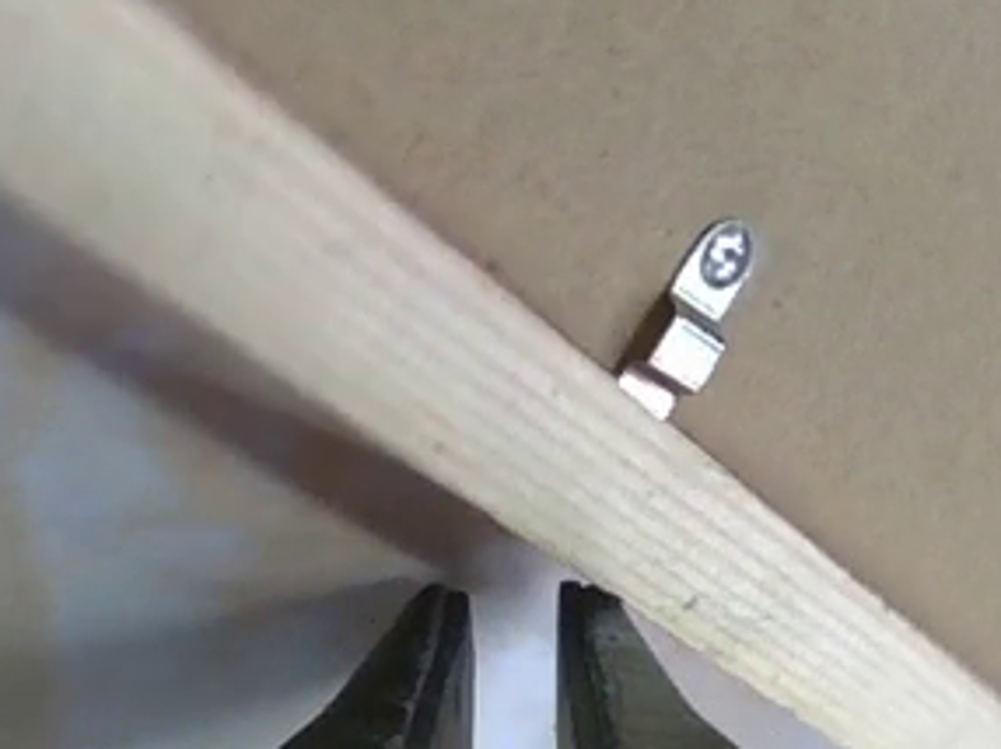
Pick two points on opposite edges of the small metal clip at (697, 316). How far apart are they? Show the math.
Physical size: about 1.9 cm
Opposite edges: (644, 406), (748, 232)
Apparent size = sqrt((748 - 644)^2 + (406 - 232)^2) = 203 px
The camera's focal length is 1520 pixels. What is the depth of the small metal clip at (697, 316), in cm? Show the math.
Depth = focal length * physical size / apparent size = 1520 * 1.9 / 203 = 14.2 cm
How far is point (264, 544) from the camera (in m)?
0.14
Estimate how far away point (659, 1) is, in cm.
12.9
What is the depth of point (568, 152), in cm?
13.1
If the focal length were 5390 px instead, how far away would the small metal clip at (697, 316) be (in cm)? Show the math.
Depth = focal length * physical size / apparent size = 5390 * 1.9 / 203 = 50.4 cm
